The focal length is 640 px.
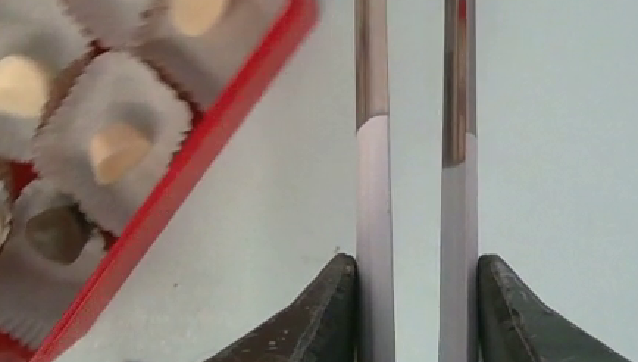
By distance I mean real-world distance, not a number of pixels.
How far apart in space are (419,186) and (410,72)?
0.204ft

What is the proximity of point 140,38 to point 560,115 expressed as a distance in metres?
0.225

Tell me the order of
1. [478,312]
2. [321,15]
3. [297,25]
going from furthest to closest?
1. [321,15]
2. [297,25]
3. [478,312]

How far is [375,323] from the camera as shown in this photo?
12.9 cm

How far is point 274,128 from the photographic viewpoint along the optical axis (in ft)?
1.170

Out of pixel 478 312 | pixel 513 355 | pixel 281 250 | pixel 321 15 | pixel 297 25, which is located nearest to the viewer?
pixel 513 355

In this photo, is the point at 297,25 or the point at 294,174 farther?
the point at 294,174

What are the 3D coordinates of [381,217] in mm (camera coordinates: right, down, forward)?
(14, 8, 137)

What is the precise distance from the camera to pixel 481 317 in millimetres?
126

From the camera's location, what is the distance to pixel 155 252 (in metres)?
0.379

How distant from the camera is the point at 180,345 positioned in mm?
387

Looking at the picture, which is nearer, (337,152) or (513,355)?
(513,355)

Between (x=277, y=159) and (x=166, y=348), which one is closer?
(x=277, y=159)

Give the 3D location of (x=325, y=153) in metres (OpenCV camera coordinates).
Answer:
(0.005, -0.015, 0.355)

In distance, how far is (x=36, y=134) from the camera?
1.168 feet

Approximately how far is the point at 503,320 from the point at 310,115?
0.261 metres

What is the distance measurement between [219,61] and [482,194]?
0.158 meters

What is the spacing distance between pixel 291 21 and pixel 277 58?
0.027m

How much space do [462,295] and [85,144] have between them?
276 mm

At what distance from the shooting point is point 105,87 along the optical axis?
1.161ft

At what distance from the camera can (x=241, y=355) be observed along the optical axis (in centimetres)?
9.2

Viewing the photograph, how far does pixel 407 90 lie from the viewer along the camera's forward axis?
34.2 cm

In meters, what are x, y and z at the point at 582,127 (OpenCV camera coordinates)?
(0.145, -0.030, 0.332)
